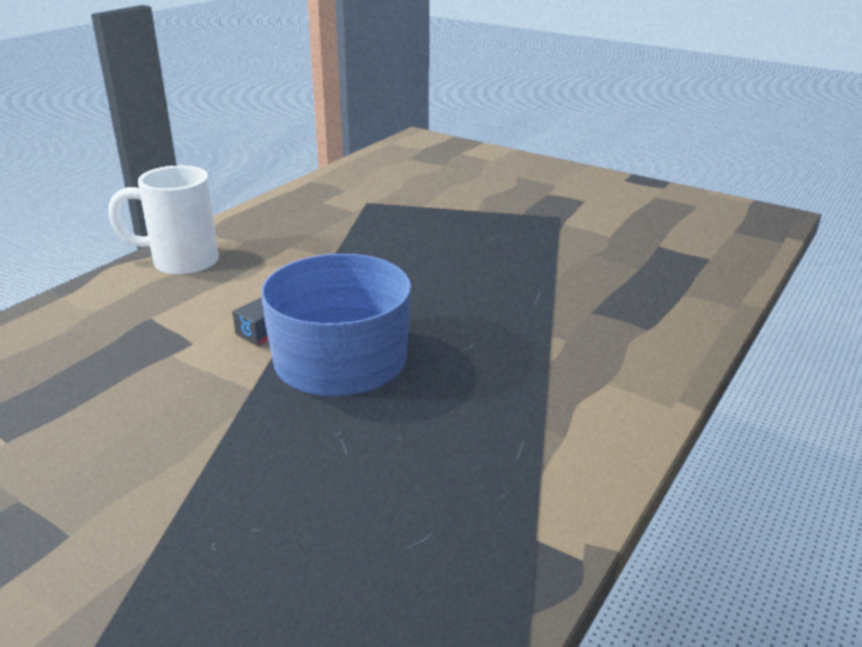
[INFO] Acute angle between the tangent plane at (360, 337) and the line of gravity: 2 degrees
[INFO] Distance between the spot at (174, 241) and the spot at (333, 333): 282 mm
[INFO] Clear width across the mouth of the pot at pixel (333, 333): 118 mm
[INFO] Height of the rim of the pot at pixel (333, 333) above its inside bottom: 66 mm
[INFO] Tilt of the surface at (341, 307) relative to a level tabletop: 86 degrees
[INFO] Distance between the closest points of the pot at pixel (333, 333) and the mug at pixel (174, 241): 166 mm
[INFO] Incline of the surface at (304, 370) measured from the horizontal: 86 degrees
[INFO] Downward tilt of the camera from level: 31 degrees
